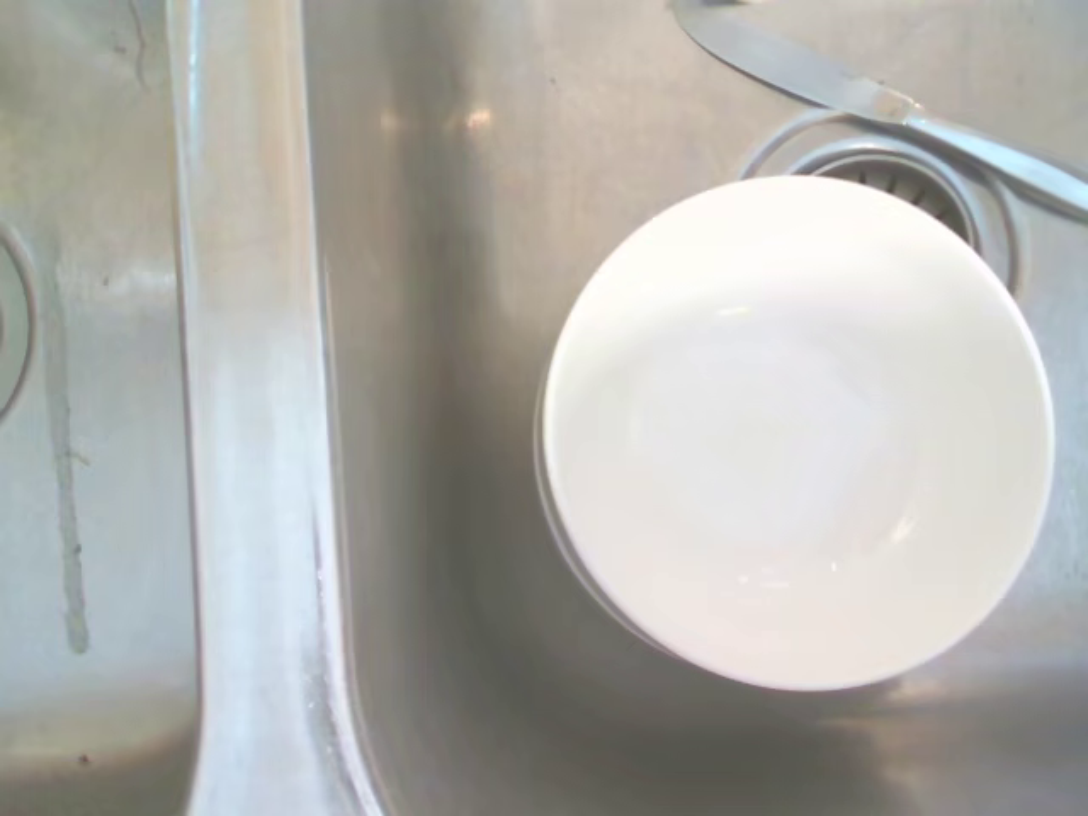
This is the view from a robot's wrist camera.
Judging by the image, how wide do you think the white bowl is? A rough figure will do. ~161 mm
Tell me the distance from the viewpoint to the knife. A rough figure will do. ~430 mm
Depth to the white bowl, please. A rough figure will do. ~350 mm
